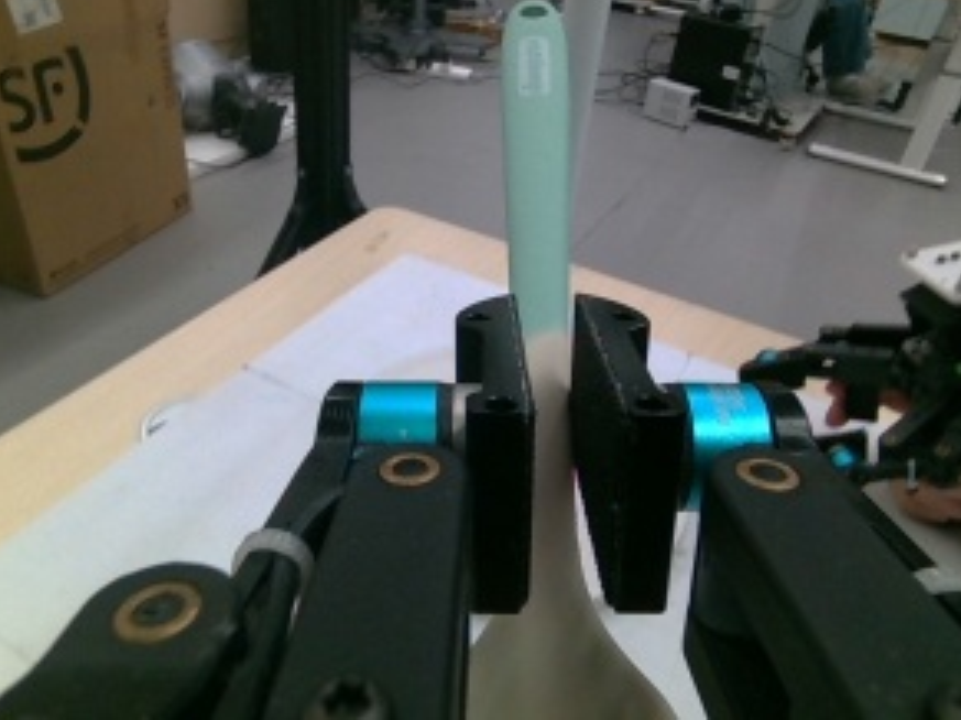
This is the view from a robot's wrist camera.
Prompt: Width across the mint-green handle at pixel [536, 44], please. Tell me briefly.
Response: Maybe 0.011m.

